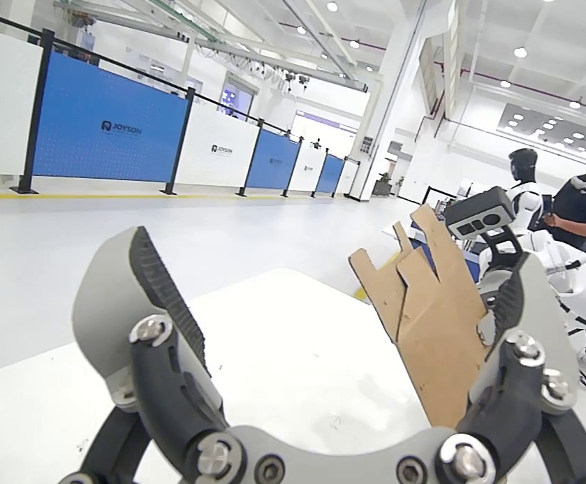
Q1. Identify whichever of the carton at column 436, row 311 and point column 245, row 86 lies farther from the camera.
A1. Point column 245, row 86 is deeper.

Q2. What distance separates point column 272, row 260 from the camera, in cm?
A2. I'd estimate 292.5 cm.

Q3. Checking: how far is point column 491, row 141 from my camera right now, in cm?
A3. It's 624.7 cm away.

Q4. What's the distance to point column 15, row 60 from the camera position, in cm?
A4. It's roughly 215.3 cm from the lens.

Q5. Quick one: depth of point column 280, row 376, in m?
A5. The camera is 0.475 m from point column 280, row 376.

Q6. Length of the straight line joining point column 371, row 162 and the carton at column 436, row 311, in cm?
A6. About 617.9 cm, straight-line.

